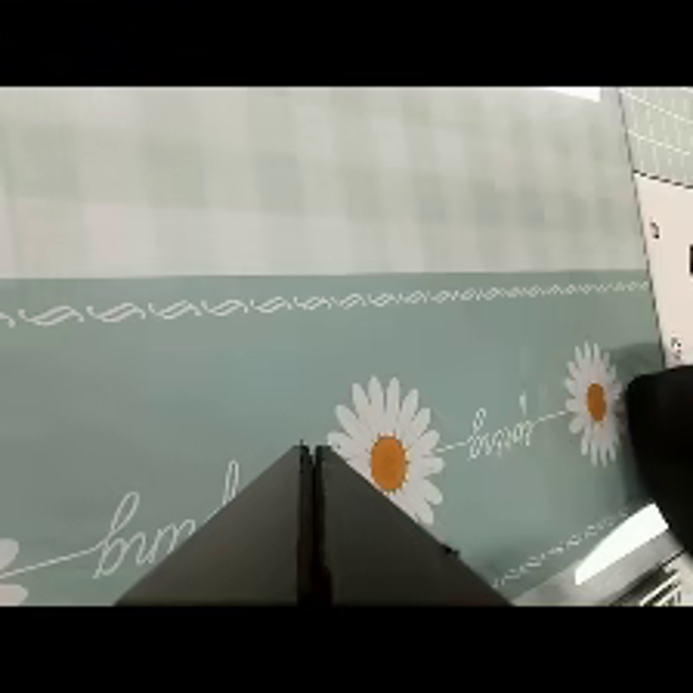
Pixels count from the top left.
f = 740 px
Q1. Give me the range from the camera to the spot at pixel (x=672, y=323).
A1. 87.1 cm from the camera.

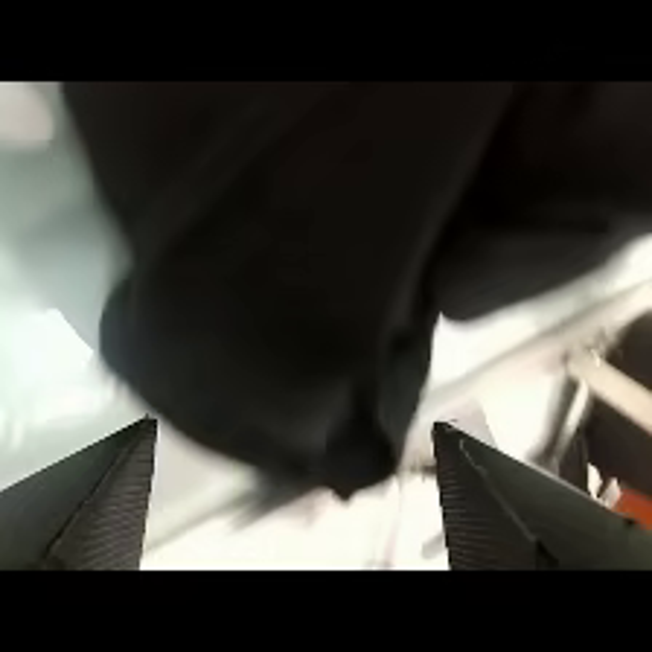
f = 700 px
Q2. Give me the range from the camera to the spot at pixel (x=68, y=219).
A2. 19.1 cm from the camera.

